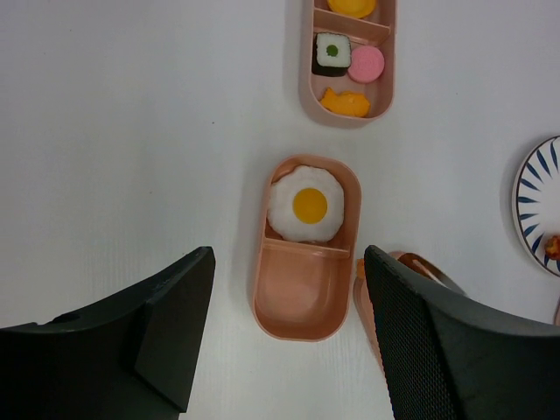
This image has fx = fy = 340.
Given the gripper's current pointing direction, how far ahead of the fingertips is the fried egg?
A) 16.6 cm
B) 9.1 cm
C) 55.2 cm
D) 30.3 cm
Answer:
A
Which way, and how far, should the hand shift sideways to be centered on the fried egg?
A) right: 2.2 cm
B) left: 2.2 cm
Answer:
A
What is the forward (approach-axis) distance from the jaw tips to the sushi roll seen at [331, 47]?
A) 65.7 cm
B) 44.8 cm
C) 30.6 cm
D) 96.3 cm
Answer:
C
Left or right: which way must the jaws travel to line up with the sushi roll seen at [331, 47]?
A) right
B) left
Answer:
A
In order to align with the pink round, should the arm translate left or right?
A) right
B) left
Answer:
A
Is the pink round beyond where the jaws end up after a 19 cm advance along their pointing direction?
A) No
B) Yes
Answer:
B
